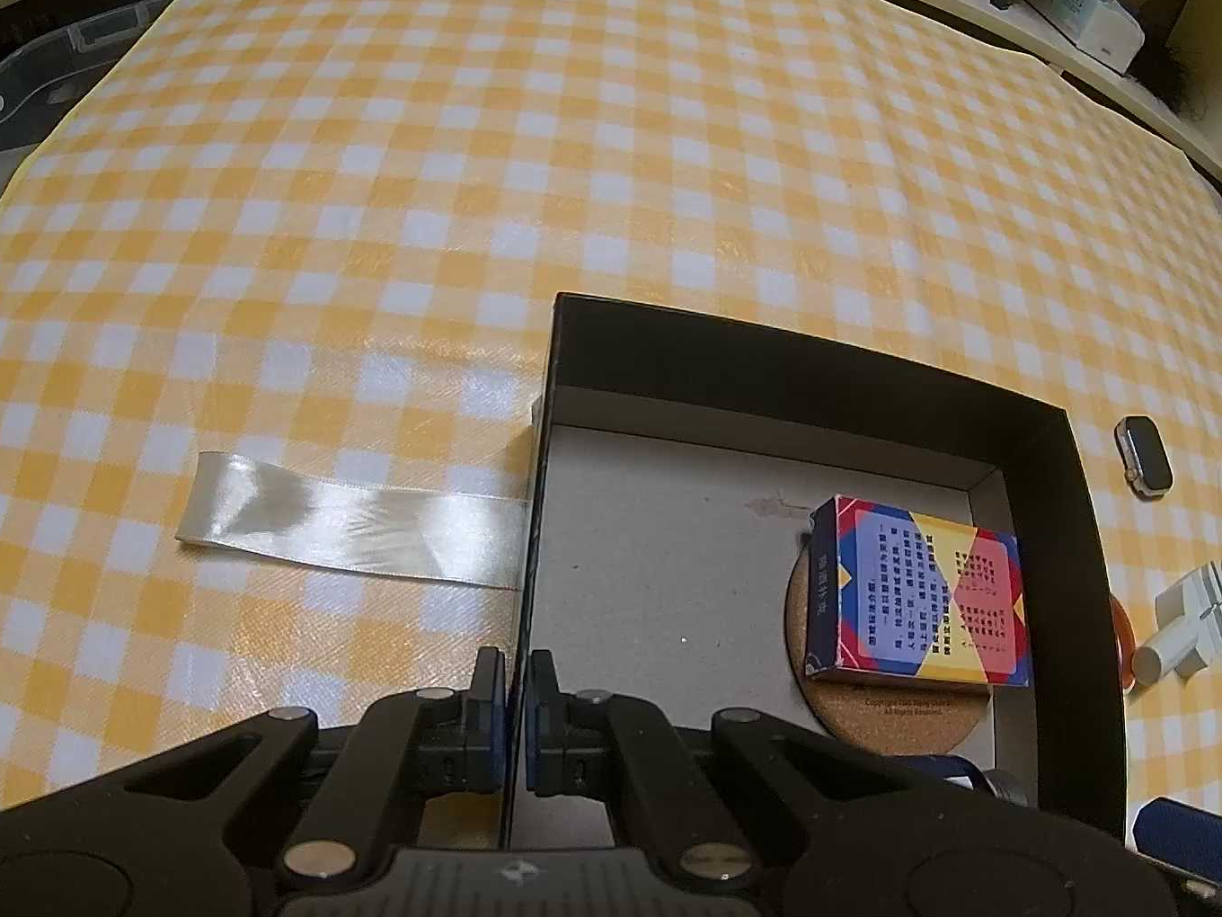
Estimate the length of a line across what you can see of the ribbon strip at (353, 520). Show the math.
Real span: about 3.1 cm
Endpoints: (345, 573), (359, 485)
Span in pixels = sqrt((359 - 345)^2 + (573 - 485)^2) = 89 px
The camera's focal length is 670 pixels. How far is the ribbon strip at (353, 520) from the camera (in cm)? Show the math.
Depth = focal length * real span / span in pixels = 670 * 3.1 / 89 = 23.3 cm
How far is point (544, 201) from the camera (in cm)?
27.8
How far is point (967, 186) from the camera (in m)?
0.310
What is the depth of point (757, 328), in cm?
18.1
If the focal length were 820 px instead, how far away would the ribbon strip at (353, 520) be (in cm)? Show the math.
Depth = focal length * real span / span in pixels = 820 * 3.1 / 89 = 28.6 cm
